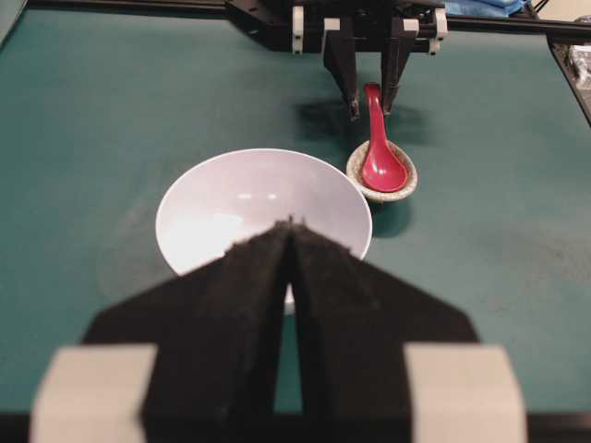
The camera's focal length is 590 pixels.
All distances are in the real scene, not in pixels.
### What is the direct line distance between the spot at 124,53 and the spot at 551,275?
They're about 0.544 m apart.

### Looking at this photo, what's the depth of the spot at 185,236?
It's about 0.448 m away.

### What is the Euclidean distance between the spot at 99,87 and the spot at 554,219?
~0.501 m

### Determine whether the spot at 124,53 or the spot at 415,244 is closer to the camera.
Going with the spot at 415,244.

